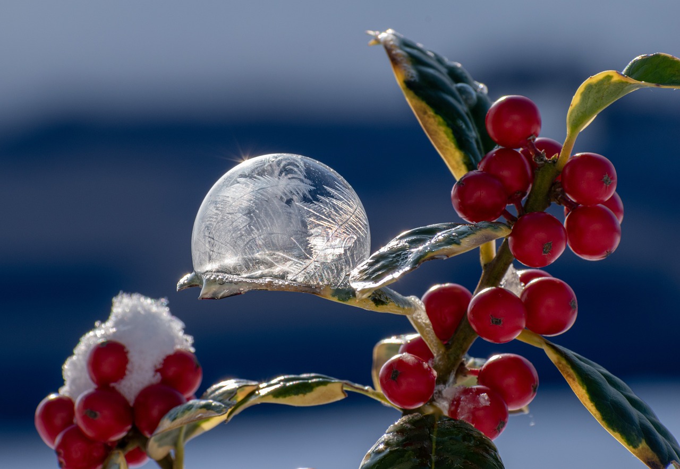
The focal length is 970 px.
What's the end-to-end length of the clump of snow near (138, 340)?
around 2.6 centimetres
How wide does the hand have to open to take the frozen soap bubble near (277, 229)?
around 2.5 centimetres
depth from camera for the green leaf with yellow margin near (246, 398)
around 15.6 centimetres
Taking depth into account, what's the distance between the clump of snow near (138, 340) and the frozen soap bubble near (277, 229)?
around 5.6 centimetres
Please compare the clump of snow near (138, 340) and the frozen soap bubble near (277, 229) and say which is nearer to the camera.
the frozen soap bubble
